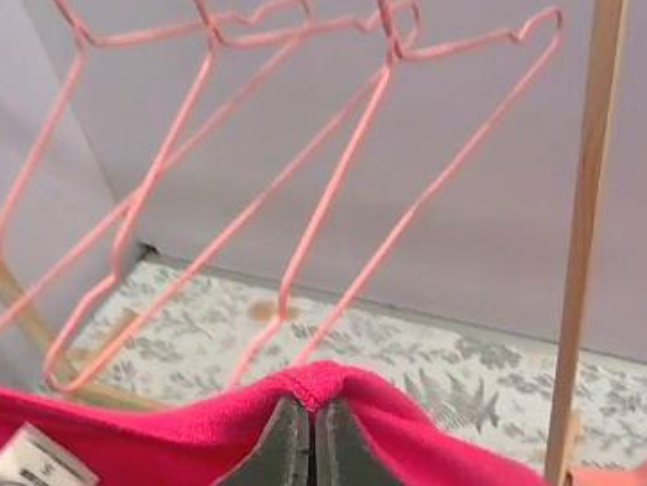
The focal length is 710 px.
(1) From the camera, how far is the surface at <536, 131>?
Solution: 28 inches
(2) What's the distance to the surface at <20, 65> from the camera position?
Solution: 35 inches
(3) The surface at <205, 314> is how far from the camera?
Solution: 38 inches
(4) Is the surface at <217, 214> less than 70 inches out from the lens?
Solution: yes
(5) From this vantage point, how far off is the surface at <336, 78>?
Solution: 30 inches
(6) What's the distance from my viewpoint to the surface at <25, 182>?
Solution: 36 inches
